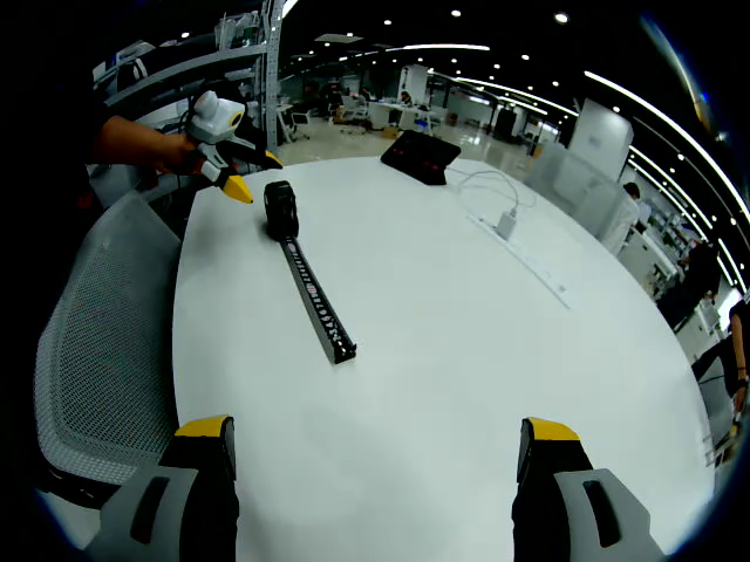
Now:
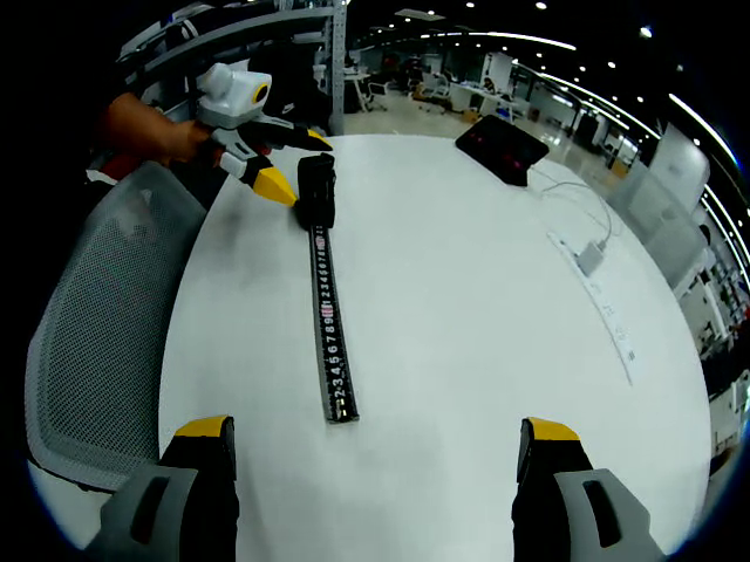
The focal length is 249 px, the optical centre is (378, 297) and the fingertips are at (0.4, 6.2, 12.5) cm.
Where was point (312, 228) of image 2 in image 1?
[282, 239]
